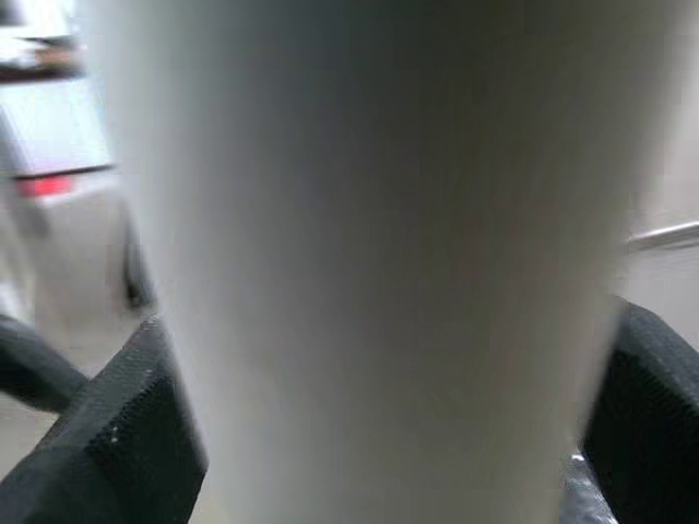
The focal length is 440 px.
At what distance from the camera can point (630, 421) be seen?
6.5cm

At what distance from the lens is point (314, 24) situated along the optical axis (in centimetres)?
4.1

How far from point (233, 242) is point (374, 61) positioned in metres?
0.024

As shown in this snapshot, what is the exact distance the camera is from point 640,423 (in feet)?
0.209

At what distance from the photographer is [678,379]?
0.060m

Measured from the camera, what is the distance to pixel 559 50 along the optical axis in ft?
0.138

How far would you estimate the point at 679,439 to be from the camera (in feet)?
0.197

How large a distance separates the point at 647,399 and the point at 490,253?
0.036 metres

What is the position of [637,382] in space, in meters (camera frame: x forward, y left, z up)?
(0.064, -0.041, -0.018)

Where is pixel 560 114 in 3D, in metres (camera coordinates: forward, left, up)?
(0.044, -0.021, 0.015)

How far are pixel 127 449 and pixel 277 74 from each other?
0.051 metres

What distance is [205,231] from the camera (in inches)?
2.02

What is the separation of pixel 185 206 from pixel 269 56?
0.79 inches

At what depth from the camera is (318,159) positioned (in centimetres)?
4.4

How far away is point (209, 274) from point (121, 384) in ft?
0.076

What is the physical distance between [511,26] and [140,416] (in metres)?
0.064

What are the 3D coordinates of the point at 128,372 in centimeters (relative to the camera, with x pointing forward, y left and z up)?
(6.5, 3.3, -1.7)

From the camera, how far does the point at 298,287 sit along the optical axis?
1.99 inches
